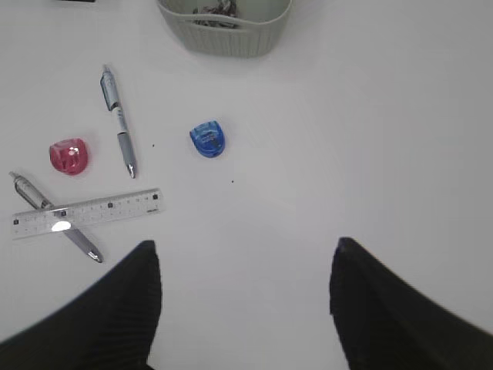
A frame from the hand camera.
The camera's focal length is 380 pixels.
how far sideways is the grey-grip pen at (25, 188) from the tool tip
Roughly is fine. Use a full sentence.
Lining my fingers up with the grey-grip pen at (25, 188) takes a sideways move of 24 centimetres to the left.
how far sideways is the ruler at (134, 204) from the tool tip
Roughly is fine. Use a full sentence.
Lining my fingers up with the ruler takes a sideways move of 12 centimetres to the left.
how far sideways is the blue-grey pen at (108, 85) from the tool tip
Roughly is fine. Use a full sentence.
Lining my fingers up with the blue-grey pen at (108, 85) takes a sideways move of 16 centimetres to the left.
How far does the TCP still need to travel forward to reach the level of the blue-grey pen at (108, 85)? Roughly is fine. Use a full sentence.
The approach-axis offset between the TCP and the blue-grey pen at (108, 85) is 37 centimetres.
How much further along its pointing direction must the tool tip go to reach the level of the ruler? Roughly is fine. Use a full sentence.
The approach-axis offset between the TCP and the ruler is 28 centimetres.
What is the remaining forward travel for the fingers to reach the grey-grip pen at (25, 188)? Roughly is fine. Use a full sentence.
Along the gripper's pointing direction, the grey-grip pen at (25, 188) lies ahead of the fingertips by 29 centimetres.
